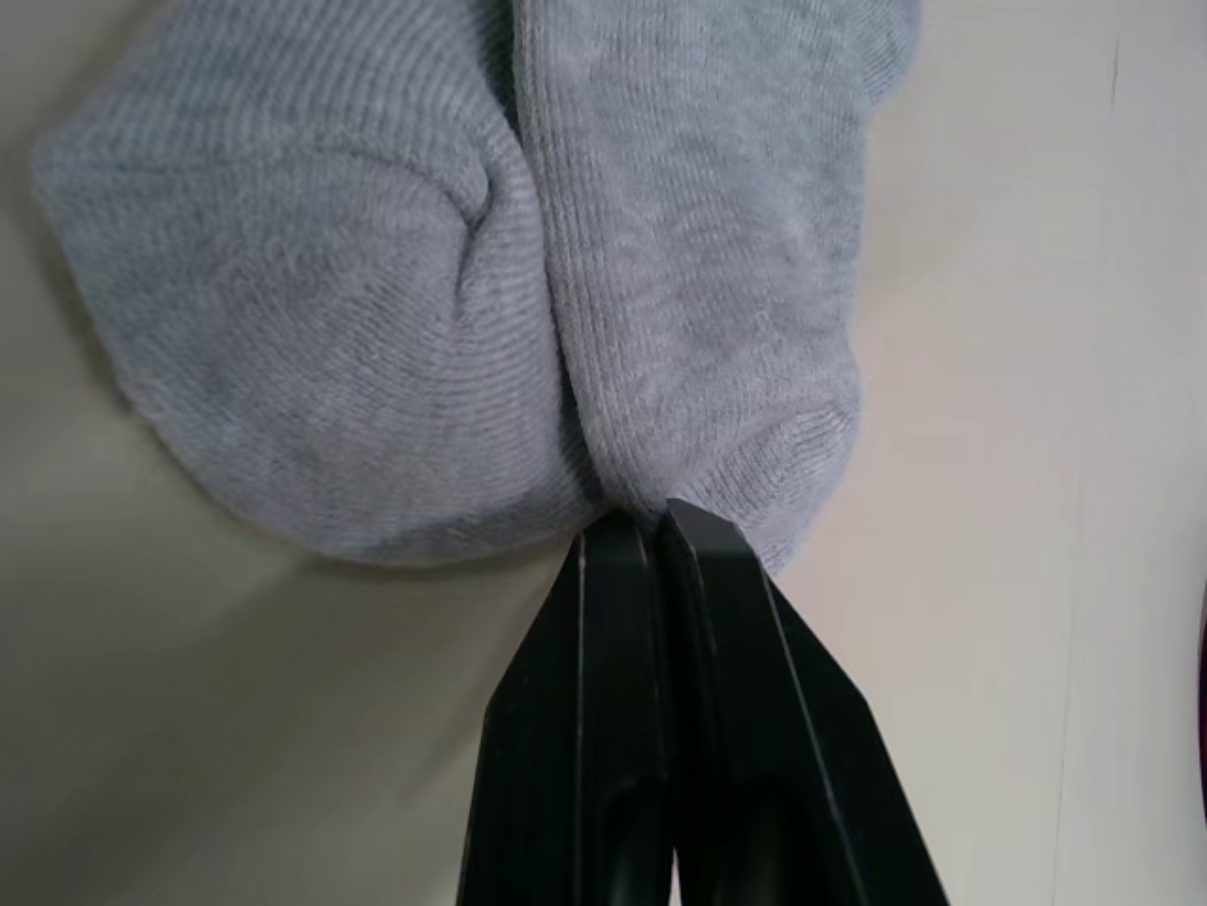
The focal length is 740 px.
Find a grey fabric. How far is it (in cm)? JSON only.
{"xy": [291, 202], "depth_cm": 6.4}
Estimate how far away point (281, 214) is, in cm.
6.4
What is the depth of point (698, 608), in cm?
6.8
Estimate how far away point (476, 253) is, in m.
0.073
